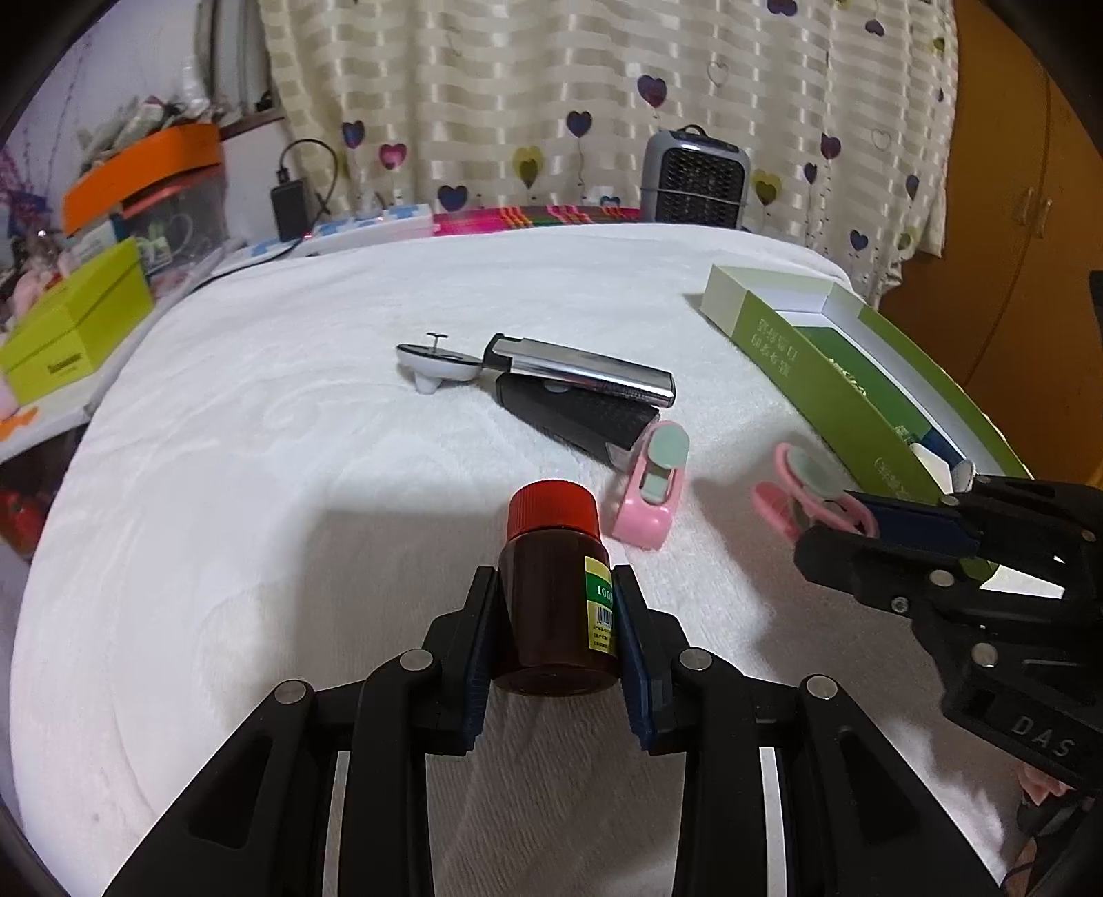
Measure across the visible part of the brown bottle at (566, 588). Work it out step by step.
Physical span: about 2.7 cm
Opposite edges: (502, 588), (612, 588)
Span in pixels = 612 - 502 = 110 px
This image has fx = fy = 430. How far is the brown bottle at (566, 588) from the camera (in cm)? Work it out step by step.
Depth = focal length * physical span / span in pixels = 430 * 2.7 / 110 = 10.6 cm
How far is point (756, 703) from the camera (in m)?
0.065
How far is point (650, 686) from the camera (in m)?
0.071
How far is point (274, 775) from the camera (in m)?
0.042
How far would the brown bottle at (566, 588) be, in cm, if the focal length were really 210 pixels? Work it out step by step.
Depth = focal length * physical span / span in pixels = 210 * 2.7 / 110 = 5.2 cm
